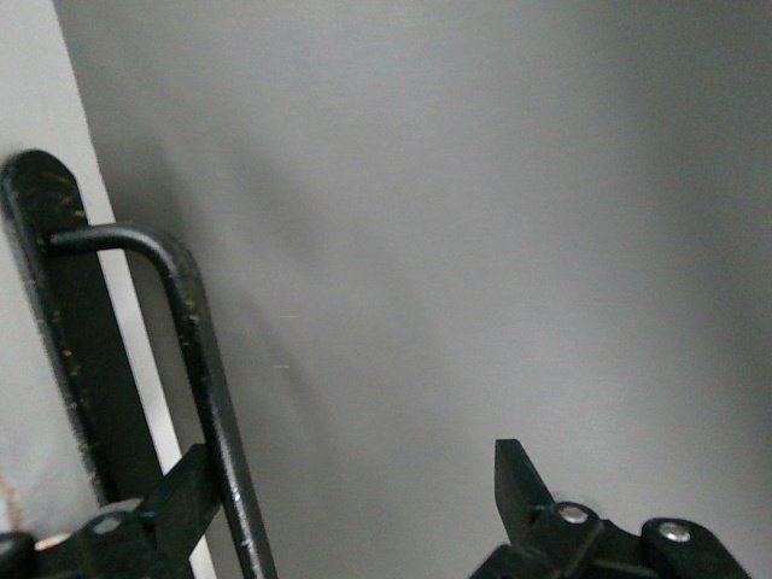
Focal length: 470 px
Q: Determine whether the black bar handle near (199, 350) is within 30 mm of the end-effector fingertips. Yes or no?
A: no
